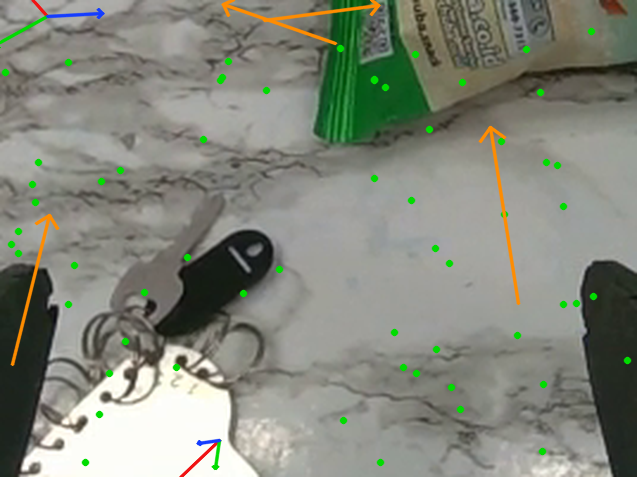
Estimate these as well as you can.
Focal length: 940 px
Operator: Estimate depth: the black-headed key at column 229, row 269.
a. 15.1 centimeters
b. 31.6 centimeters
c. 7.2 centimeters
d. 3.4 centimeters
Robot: b
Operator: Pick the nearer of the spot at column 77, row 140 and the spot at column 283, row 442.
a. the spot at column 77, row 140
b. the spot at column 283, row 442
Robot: b
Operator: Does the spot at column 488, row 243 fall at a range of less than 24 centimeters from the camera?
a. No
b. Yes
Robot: a
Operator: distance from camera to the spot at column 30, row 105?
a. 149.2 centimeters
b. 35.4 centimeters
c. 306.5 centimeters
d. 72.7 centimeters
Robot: b
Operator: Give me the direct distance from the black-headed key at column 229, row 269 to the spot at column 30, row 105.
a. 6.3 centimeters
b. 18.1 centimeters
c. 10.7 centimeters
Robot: c
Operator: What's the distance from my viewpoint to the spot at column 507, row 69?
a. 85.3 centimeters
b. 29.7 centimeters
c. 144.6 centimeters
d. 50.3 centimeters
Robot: b
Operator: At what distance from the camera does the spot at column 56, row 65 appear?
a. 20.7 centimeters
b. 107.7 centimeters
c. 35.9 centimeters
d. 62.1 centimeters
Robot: c
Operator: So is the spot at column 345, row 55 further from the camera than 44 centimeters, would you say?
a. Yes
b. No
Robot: b
